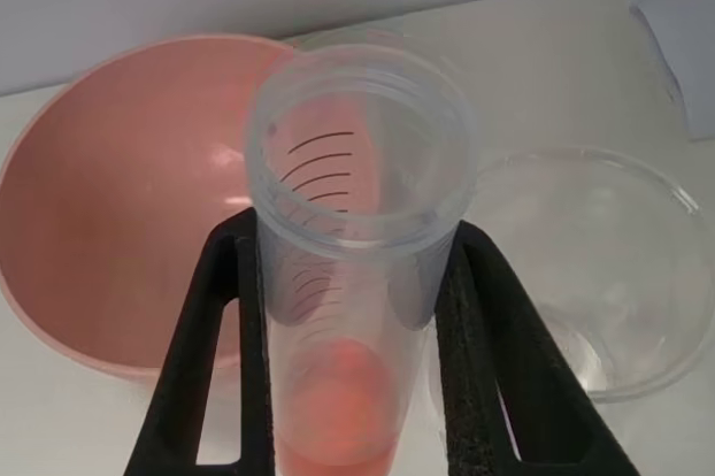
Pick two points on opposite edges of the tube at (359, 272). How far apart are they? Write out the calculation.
Real size ≈ 2.8 cm
Endpoints: (262, 283), (446, 264)
Size in pixels = sqrt((446 - 262)^2 + (283 - 264)^2) = 185 px
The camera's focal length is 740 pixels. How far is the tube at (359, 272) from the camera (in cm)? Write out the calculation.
Distance = focal length * real size / size in pixels = 740 * 2.8 / 185 = 11.2 cm
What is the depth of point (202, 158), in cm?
33.8
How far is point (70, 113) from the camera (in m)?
0.31
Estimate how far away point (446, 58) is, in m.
0.38
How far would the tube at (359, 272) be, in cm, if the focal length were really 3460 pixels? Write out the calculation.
Distance = focal length * real size / size in pixels = 3460 * 2.8 / 185 = 52.4 cm
